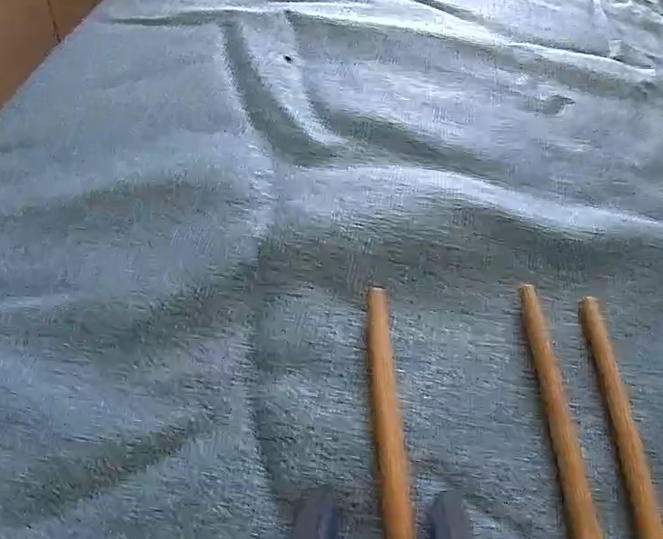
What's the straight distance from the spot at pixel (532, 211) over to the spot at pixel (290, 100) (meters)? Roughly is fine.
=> 0.10 m.
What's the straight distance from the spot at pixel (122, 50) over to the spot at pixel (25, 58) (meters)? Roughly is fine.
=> 1.01 m.
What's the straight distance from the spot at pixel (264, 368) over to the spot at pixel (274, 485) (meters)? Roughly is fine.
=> 0.03 m.
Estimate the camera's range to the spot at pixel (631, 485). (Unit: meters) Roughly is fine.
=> 0.12 m.
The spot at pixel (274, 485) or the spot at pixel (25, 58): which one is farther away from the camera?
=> The spot at pixel (25, 58).
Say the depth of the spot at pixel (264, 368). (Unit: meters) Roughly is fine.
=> 0.14 m.
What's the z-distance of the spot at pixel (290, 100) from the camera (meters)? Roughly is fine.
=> 0.21 m.
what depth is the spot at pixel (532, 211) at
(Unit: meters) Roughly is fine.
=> 0.18 m.
